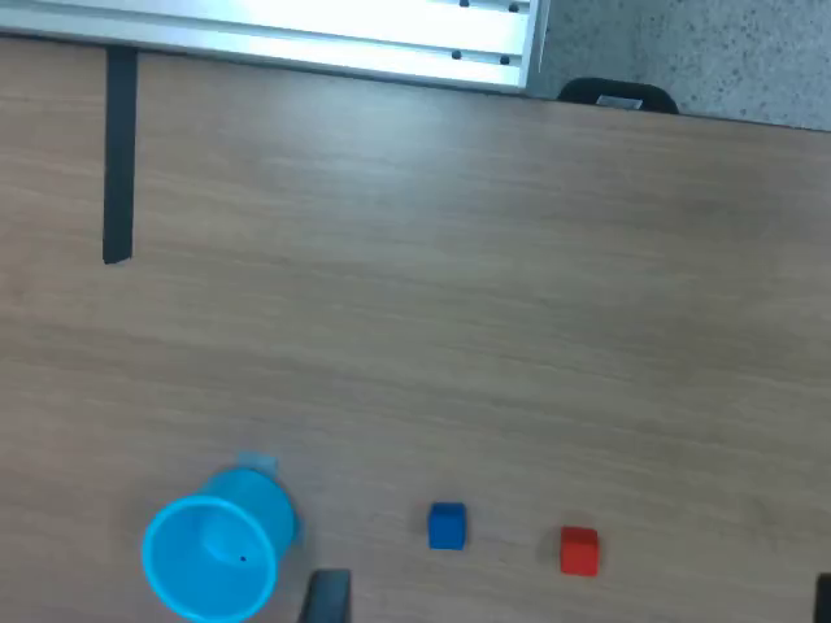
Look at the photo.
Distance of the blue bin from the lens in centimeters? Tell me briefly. 63.9 cm.
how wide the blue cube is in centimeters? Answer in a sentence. It measures about 2.7 cm.
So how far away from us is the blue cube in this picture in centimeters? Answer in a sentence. I'd estimate 58.8 cm.
